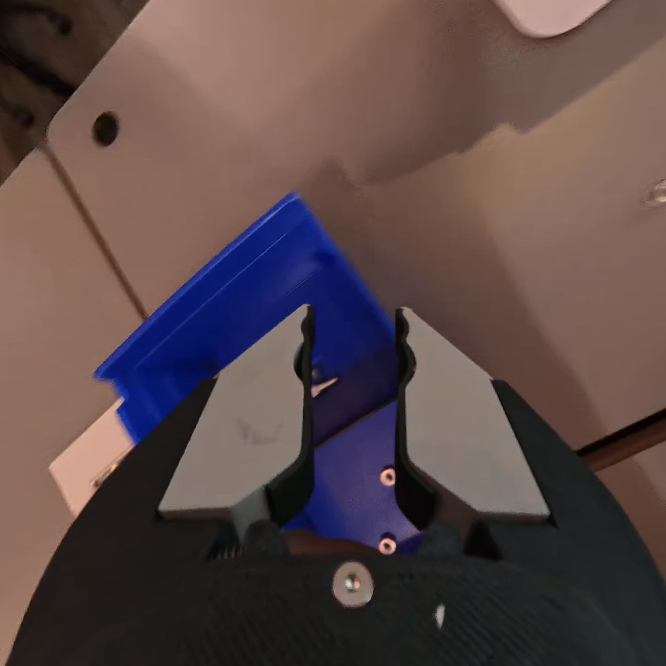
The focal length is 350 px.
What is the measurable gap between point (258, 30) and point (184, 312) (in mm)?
280

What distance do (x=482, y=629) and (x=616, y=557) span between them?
2.8 cm

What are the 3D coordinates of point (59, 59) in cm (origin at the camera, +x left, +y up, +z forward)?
(105.3, 106.0, 146.6)

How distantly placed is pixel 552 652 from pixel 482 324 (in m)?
0.26

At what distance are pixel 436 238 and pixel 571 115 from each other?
0.424 feet

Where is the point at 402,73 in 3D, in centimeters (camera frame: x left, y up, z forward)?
(-6.0, 21.8, 29.6)

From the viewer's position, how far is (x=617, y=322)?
0.25 m

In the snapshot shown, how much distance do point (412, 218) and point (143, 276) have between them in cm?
29.2

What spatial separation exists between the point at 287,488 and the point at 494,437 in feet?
0.15

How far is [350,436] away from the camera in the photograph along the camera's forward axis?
31.6cm

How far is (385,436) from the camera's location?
1.004ft

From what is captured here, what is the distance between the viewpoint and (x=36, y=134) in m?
1.52

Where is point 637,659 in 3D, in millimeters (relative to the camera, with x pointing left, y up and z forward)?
(-40, -43, 42)

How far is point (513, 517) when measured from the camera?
5.9 centimetres

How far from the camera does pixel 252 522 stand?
0.07 meters

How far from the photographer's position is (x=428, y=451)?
72 mm

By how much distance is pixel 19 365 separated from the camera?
465 millimetres

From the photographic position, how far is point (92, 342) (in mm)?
423
